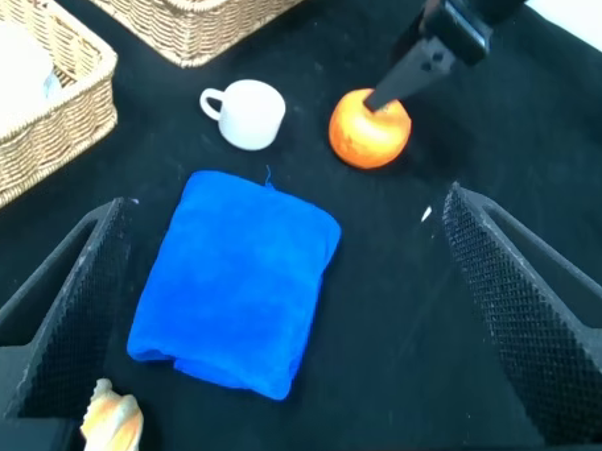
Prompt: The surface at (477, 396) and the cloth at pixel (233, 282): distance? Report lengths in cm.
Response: Approximately 20 centimetres

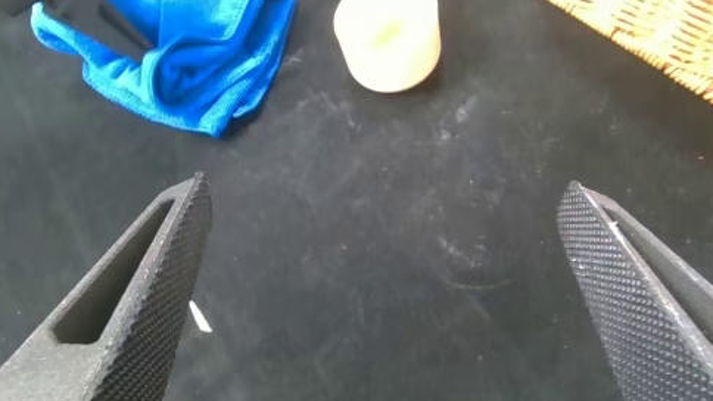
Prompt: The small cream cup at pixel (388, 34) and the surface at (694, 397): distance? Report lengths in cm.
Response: Approximately 22 centimetres

